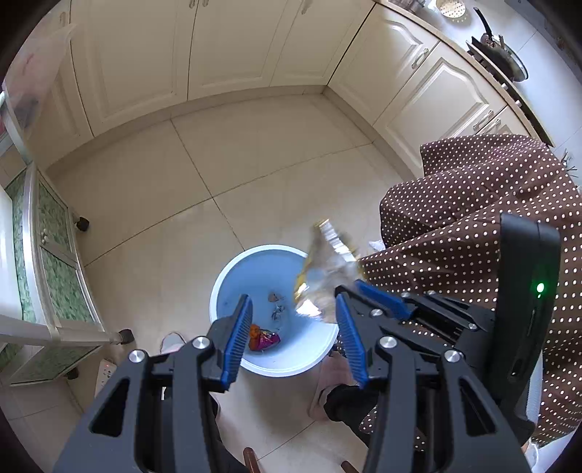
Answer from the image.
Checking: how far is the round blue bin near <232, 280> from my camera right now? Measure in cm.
41.6 cm
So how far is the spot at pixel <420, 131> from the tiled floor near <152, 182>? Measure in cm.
120.1 cm
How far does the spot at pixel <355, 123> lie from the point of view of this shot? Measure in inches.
45.7 in
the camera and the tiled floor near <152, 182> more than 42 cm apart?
yes
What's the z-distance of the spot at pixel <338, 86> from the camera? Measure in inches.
43.1 in
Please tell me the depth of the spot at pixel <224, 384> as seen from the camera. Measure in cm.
6.3 cm
